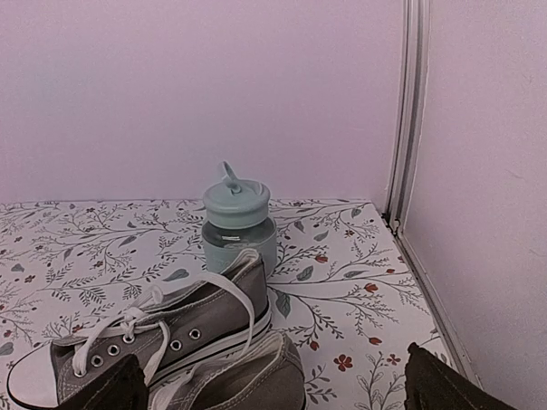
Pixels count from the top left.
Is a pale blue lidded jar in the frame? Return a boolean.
True
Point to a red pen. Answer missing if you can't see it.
missing
